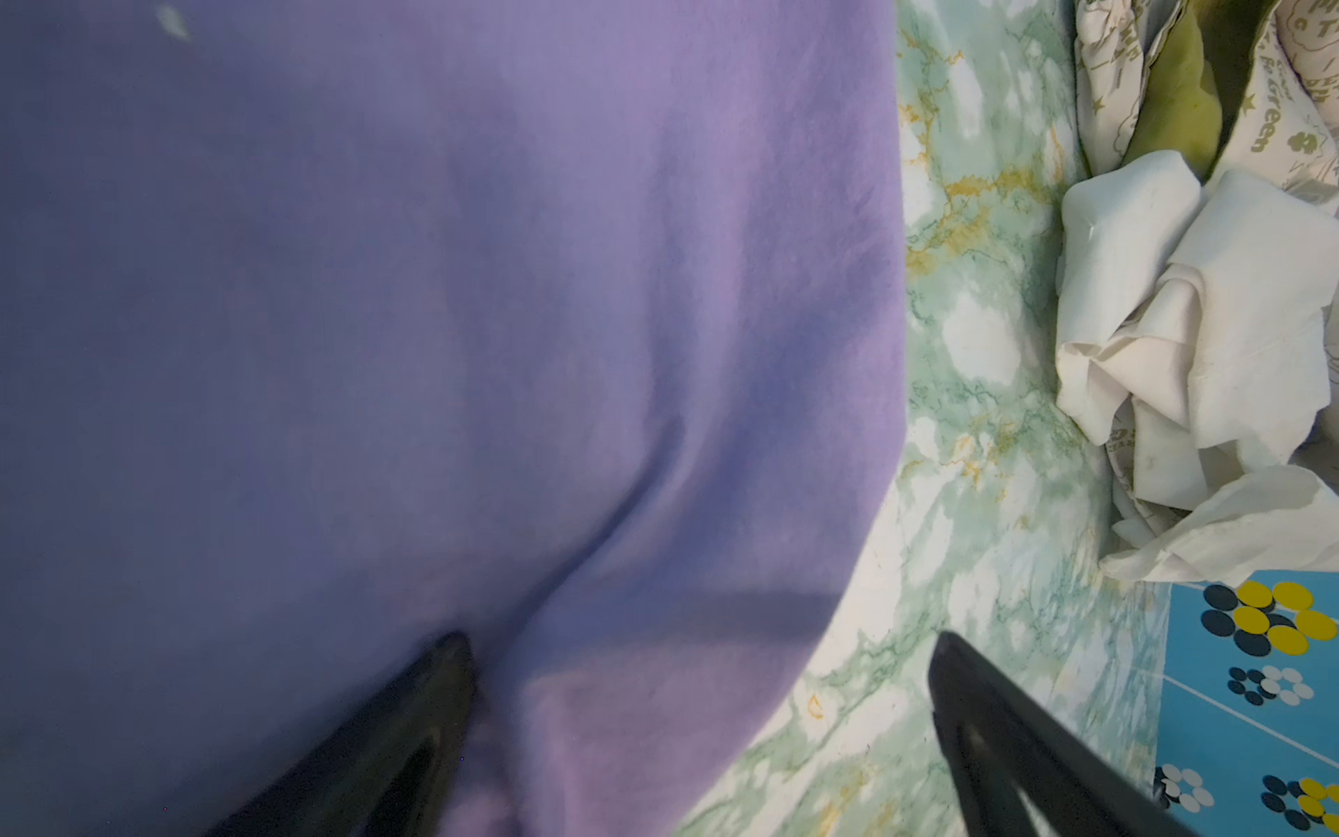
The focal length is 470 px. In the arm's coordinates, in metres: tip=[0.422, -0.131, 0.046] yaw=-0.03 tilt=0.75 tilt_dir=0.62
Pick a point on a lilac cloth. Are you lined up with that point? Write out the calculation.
Lilac cloth: pixel (453, 280)
Where the gripper would land if it went straight down: (612, 595)
Gap right in the image ~ -0.036 m
Gap up in the image ~ 0.071 m
Image right, in the arm's axes = (cos(yaw), sin(yaw)) = (cos(-0.03), sin(-0.03)) = (1.000, -0.030)
Image up, in the arm's axes = (-sin(yaw), cos(yaw)) = (0.030, 1.000)
Move = gap right * image right + gap up * image up = -0.036 * (1.000, -0.030) + 0.071 * (0.030, 1.000) = (-0.034, 0.072) m
Goal = tip + move = (0.422, -0.131) + (-0.034, 0.072) = (0.388, -0.059) m
Length of the move = sqrt((-0.034)**2 + 0.072**2) = 0.080 m
Lined up (within 0.02 m)? 0.080 >= 0.02, so no
